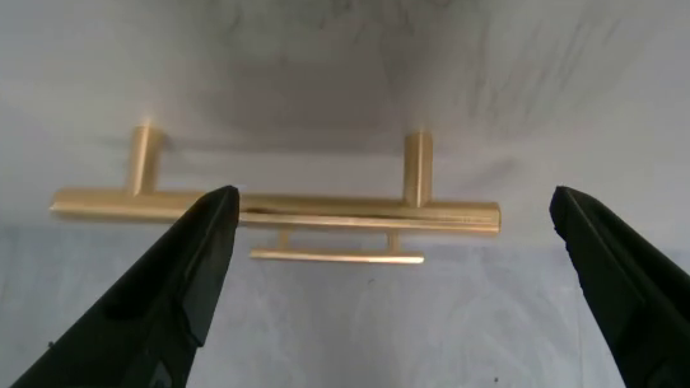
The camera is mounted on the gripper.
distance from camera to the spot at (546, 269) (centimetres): 51.6
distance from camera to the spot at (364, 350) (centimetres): 51.4
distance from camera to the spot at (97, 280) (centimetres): 56.3
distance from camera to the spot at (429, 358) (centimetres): 50.6
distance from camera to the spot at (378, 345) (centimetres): 51.4
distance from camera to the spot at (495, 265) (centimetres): 52.4
